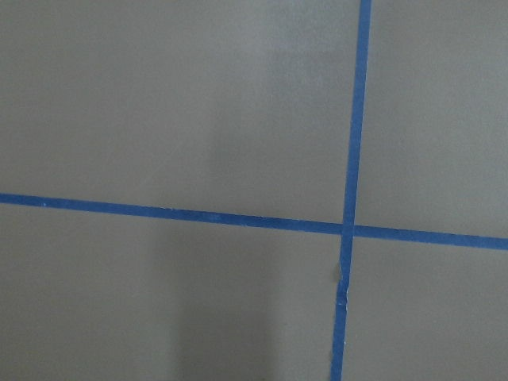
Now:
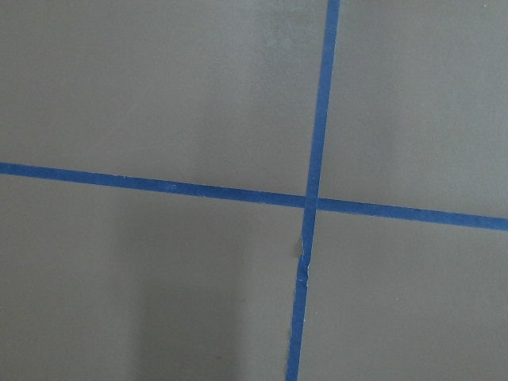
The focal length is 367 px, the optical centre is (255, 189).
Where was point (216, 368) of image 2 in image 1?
out of view
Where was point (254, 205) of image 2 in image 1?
[293, 233]
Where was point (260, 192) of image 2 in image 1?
[299, 221]
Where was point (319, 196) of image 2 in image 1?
[355, 223]
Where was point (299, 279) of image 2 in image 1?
[339, 303]
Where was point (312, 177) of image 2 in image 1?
[348, 205]
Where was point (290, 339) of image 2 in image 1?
[331, 362]
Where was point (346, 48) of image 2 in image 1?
[376, 84]
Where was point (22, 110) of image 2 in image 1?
[79, 150]
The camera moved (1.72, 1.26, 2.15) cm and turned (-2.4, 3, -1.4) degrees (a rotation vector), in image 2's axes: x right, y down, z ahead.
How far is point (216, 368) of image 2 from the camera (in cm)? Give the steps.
Match in image 1: out of view, so can't triangulate
Estimated depth ≈ 31.1 cm
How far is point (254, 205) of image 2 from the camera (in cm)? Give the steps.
Match in image 1: (293, 233)
Lens distortion: small
Without the rotation = (293, 233) rotated by (2.4, -3, 1.4) degrees = (273, 218)
Parallax in x = 273 - 254 = 19 px
Pixels from centre = 273 - 255 = 18 px
Depth = (focal length * move right - pixels from centre * move ahead) / parallax = (367 * 1.72 - 18 * 2.15) / 19 = (631.24 - 38.7) / 19 = 592.54 / 19 = 31.2 cm
